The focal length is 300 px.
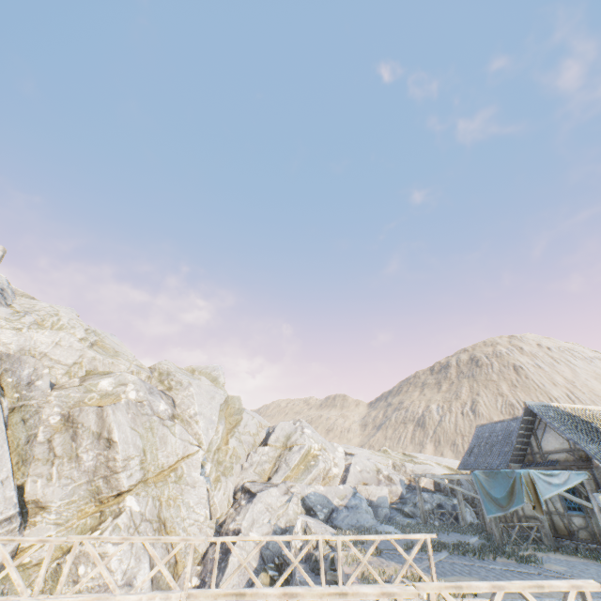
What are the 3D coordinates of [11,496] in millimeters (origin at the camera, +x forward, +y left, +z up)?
(13984, 13438, -9112)

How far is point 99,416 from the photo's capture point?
1862cm

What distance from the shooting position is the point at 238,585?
49.7 ft

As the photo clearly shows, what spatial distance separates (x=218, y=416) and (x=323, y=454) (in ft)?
30.8

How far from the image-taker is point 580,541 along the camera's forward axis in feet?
44.2

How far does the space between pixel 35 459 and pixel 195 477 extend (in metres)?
8.83

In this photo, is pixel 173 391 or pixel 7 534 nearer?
pixel 7 534

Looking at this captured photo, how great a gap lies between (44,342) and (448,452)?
76243 mm

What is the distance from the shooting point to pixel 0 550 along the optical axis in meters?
6.43

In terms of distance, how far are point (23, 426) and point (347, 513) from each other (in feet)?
63.0

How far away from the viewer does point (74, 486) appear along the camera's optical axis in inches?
636

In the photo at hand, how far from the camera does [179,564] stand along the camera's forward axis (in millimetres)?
16562

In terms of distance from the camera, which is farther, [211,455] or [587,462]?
[211,455]

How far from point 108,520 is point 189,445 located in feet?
19.7

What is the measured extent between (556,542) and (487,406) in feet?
239

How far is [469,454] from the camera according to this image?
21469 millimetres

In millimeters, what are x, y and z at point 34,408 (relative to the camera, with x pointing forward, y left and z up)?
(17484, 15490, -6256)

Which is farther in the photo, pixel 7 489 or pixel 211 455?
pixel 211 455

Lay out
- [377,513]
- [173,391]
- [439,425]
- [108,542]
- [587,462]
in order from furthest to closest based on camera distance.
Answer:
1. [439,425]
2. [173,391]
3. [377,513]
4. [108,542]
5. [587,462]

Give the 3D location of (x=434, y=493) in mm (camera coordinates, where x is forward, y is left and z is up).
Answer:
(24141, -10750, -15503)

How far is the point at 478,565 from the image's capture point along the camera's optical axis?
11.0 m

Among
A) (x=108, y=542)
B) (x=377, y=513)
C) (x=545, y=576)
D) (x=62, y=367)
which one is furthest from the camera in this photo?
(x=377, y=513)

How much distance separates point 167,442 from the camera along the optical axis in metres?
20.4
